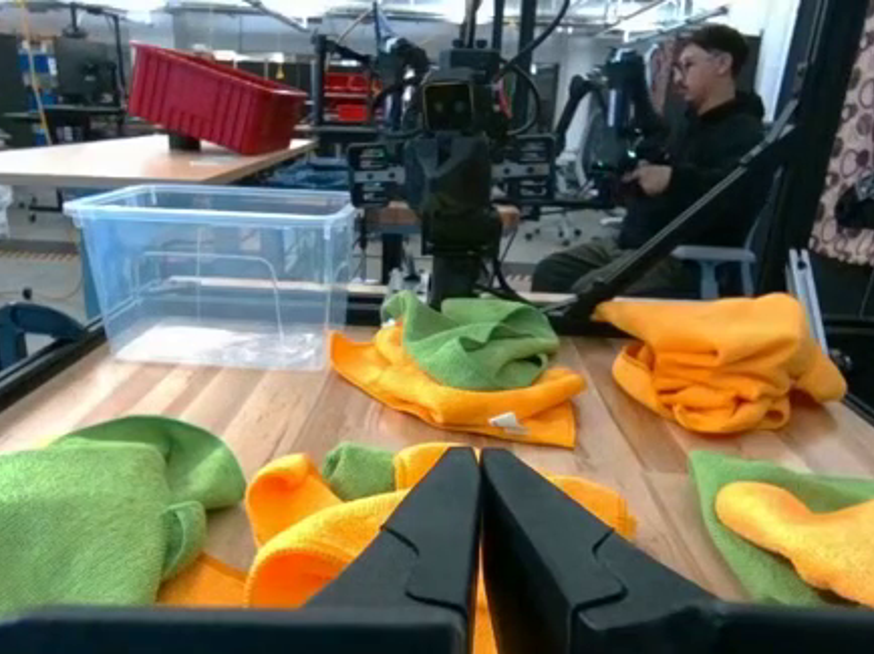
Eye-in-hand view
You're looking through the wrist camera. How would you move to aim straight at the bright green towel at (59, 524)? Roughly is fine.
Move 7 inches left and 5 inches down to align with the bright green towel at (59, 524).
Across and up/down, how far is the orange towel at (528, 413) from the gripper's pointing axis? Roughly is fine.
To line the gripper up with the orange towel at (528, 413) in its own frame, it should move 3 inches right and 6 inches down.
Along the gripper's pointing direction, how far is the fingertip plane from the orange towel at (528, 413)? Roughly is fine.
Around 15 inches forward.
